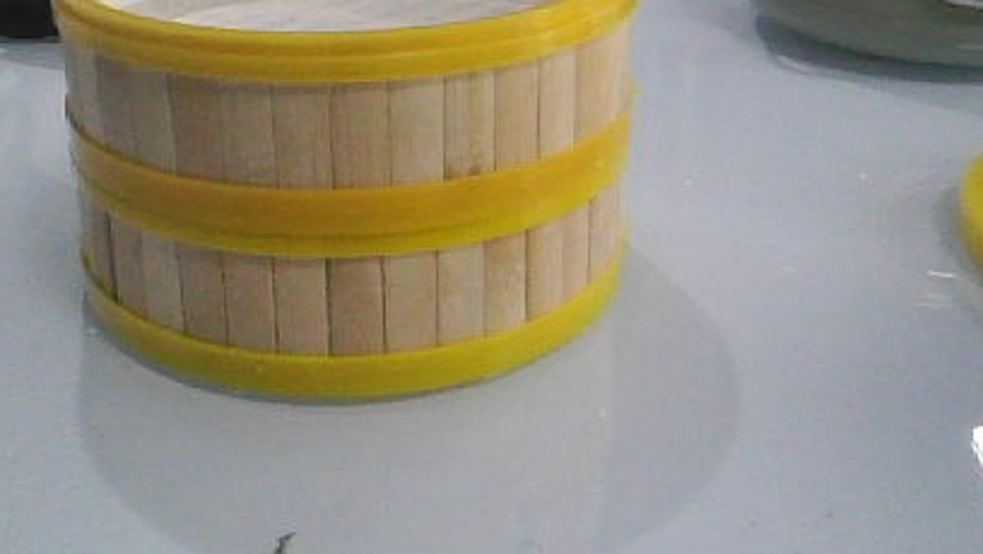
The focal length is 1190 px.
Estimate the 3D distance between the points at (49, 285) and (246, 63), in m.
0.176
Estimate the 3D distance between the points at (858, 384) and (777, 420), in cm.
3.9
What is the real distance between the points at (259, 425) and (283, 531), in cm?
5.3
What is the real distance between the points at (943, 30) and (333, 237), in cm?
43.5
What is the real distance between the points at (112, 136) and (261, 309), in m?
0.077
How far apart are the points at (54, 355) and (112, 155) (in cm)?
8.6
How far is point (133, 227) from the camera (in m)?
0.405
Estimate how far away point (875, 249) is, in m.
0.508
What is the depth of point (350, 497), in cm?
36.2
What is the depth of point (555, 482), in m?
0.368
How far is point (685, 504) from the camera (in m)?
0.357
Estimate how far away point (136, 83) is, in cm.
37.8
